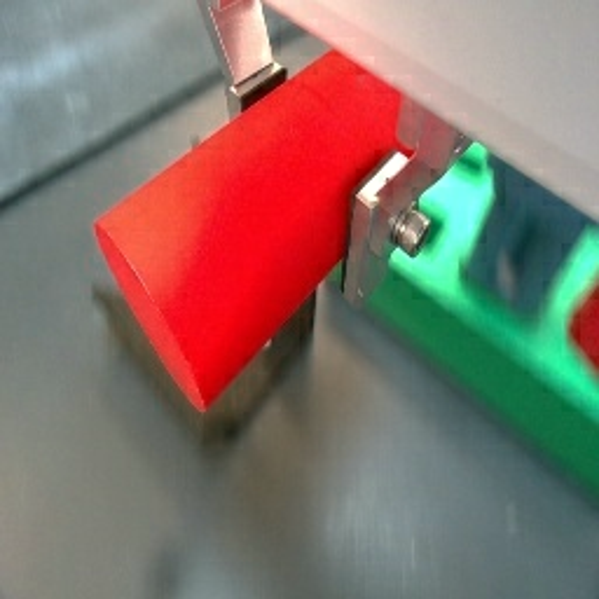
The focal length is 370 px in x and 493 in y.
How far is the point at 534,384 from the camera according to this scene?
0.22m

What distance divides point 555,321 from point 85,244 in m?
0.37

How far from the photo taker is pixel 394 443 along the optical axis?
0.24m

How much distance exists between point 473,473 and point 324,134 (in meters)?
0.20

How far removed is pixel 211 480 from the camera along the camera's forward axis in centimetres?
22.9

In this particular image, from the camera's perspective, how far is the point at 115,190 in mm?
361

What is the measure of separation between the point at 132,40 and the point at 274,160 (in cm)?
38.4

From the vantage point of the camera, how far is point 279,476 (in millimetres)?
232

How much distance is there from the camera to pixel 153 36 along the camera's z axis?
424 mm

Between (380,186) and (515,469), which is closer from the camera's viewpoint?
(380,186)

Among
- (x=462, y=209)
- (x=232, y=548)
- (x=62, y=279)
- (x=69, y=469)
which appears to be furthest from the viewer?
(x=62, y=279)

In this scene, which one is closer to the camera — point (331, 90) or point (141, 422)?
point (331, 90)

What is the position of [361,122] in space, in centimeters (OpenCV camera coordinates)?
(2.6, -5.0, 13.8)

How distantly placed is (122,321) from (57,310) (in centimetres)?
9.0

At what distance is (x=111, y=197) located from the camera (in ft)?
1.17

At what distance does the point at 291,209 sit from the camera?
0.12 m

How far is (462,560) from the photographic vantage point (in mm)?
210

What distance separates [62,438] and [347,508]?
0.623ft

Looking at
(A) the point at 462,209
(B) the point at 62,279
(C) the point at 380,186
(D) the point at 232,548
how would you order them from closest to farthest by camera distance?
1. (C) the point at 380,186
2. (D) the point at 232,548
3. (A) the point at 462,209
4. (B) the point at 62,279

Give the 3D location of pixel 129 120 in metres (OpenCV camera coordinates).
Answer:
(-0.181, -0.150, 0.404)

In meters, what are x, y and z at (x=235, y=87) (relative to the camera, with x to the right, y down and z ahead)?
(-0.024, -0.067, 0.154)

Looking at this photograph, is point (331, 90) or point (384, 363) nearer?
point (331, 90)

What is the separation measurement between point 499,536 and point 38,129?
465mm
